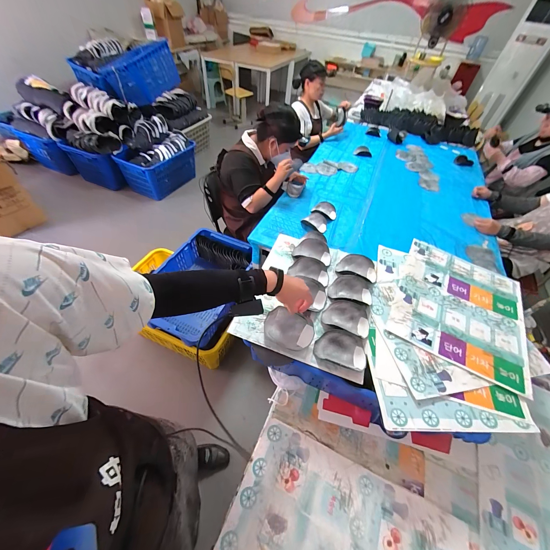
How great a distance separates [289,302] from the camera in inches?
24.14

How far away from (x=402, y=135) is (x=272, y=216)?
169.1 centimetres

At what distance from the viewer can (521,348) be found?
750 millimetres

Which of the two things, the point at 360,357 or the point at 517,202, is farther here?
the point at 517,202

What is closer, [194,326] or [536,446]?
[536,446]

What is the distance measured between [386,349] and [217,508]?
1.109 m

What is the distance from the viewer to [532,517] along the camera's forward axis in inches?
25.17

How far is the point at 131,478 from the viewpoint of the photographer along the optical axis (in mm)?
368

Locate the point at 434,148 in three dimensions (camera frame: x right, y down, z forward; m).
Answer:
(1.387, -1.097, 2.167)

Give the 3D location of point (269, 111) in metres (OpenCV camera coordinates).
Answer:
(-0.029, -0.842, 1.284)

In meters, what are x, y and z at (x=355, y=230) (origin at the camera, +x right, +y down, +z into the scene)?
(0.432, -0.241, 1.334)

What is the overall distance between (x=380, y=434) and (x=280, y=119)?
1429 mm

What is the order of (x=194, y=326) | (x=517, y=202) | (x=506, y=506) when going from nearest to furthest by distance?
(x=506, y=506)
(x=194, y=326)
(x=517, y=202)

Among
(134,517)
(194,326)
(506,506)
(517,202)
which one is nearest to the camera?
(134,517)

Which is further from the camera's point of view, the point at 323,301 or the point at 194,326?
the point at 194,326

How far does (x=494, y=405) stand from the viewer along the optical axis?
647 millimetres

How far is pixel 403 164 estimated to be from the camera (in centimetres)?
193.7

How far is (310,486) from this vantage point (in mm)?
639

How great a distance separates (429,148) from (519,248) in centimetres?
116.2

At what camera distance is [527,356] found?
73.7cm

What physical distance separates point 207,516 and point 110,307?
1292 millimetres

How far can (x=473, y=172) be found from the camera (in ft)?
6.197

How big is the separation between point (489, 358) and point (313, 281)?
552 mm
